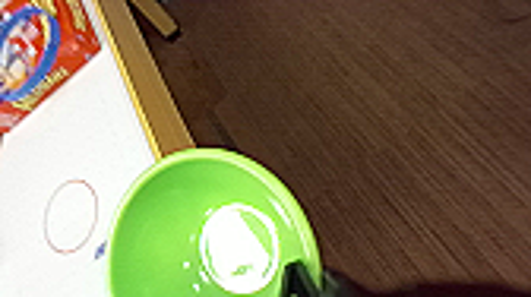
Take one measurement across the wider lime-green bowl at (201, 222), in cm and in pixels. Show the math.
True size ≈ 12.0 cm
Edges: (115, 222), (308, 222)
Size in the image = 308 − 115 = 193 px
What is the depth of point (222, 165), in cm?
17.6
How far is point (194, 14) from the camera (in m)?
1.521
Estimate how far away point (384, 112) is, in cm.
108.3
